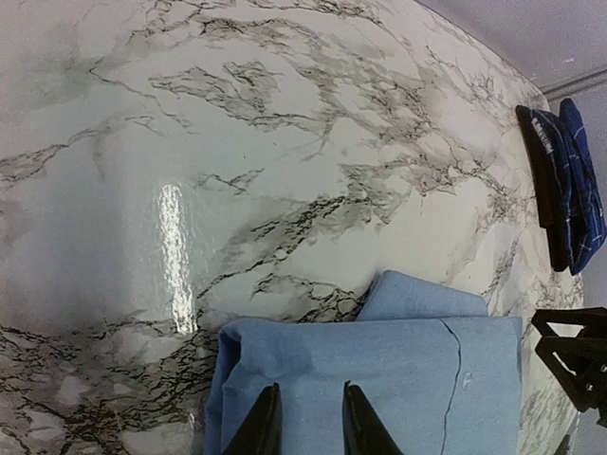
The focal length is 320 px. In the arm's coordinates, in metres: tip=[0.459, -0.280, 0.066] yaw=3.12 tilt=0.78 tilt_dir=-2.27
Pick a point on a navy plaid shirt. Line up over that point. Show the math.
Navy plaid shirt: pixel (569, 190)
Where the gripper would land: (263, 371)
Gap right in the picture ~ 0.392 m
Gap up in the picture ~ 0.135 m
Picture right, in the arm's axes = (cos(yaw), sin(yaw)) = (cos(3.12), sin(3.12)) = (-1.000, 0.022)
Picture up, in the arm's axes = (-sin(yaw), cos(yaw)) = (-0.022, -1.000)
Move = gap right * picture right + gap up * picture up = 0.392 * (-1.000, 0.022) + 0.135 * (-0.022, -1.000) = (-0.395, -0.126) m
Goal = tip + move = (0.459, -0.280) + (-0.395, -0.126) = (0.064, -0.406) m
Distance to move = sqrt((-0.395)**2 + (-0.126)**2) = 0.415 m
Already lined up (within 0.02 m)? 0.415 >= 0.02, so no
